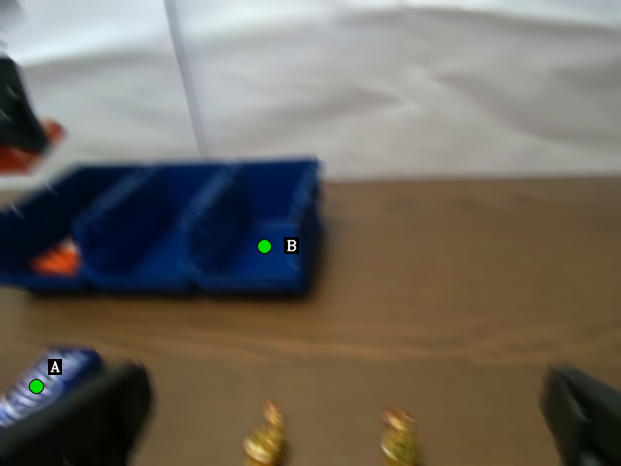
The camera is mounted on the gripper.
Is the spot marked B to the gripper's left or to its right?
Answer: left
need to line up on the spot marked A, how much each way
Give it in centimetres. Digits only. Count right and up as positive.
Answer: (-21.7, -15.1)
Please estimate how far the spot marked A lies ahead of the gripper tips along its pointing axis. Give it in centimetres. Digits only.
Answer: 12.6
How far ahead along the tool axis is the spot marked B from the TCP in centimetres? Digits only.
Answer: 33.0
